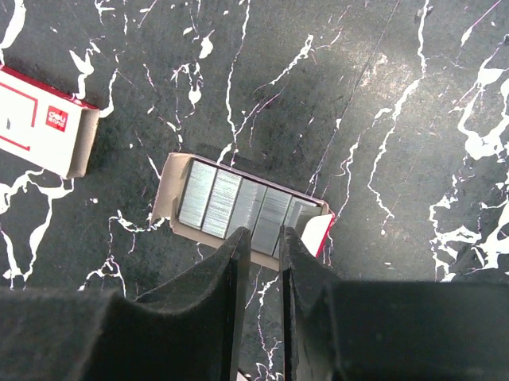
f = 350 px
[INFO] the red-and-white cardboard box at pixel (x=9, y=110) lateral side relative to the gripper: left
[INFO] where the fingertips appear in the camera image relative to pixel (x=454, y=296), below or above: above
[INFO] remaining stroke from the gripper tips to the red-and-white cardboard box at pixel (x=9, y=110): 0.052m
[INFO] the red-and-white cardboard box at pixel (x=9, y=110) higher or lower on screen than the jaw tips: higher
